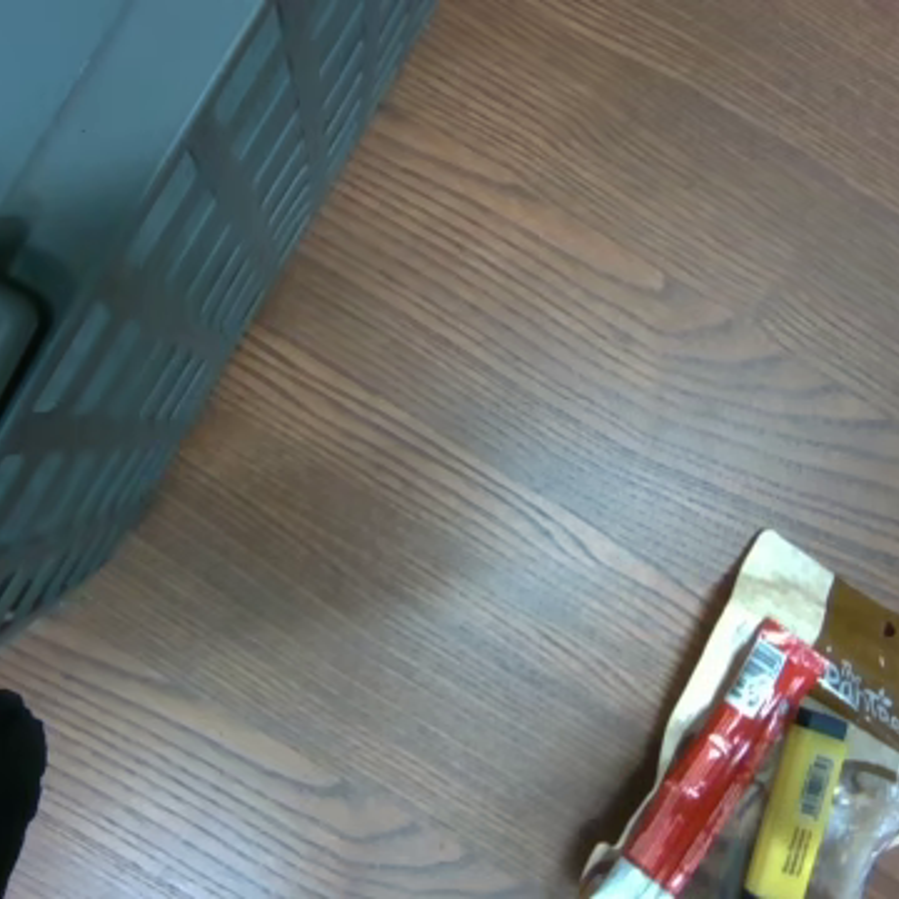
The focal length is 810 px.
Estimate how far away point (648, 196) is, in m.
0.397
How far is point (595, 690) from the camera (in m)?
0.389
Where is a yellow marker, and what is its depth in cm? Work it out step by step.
Position in the image: (817, 750)
Edges: (768, 799), (828, 816)
Span in the image = sqrt((828 - 768)^2 + (816 - 799)^2) = 62 px
Real span: about 2.7 cm
Distance = focal length * real span / span in the image = 810 * 2.7 / 62 = 35.3 cm
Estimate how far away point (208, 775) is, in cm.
37.7
